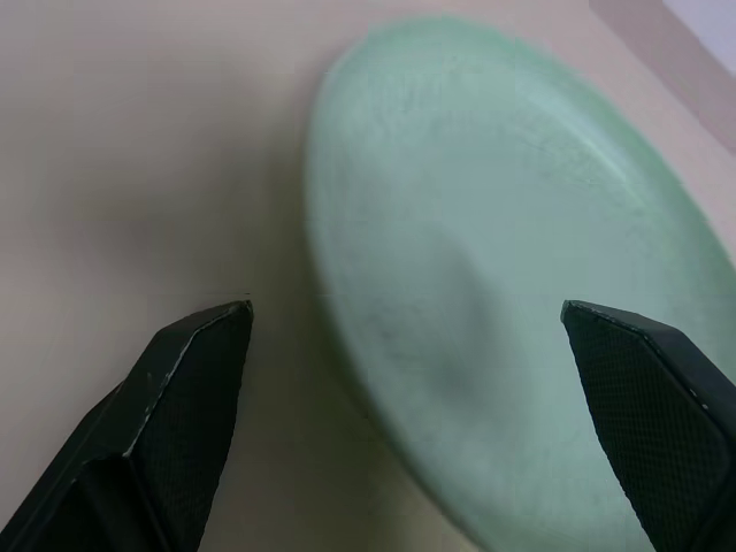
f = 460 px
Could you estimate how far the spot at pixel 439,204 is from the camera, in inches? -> 5.8 inches
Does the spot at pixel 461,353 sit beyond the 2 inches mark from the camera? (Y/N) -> Y
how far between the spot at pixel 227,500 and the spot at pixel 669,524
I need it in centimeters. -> 7.2 centimeters
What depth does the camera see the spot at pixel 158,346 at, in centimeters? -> 7.3 centimeters
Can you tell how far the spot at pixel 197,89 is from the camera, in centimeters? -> 11.8 centimeters
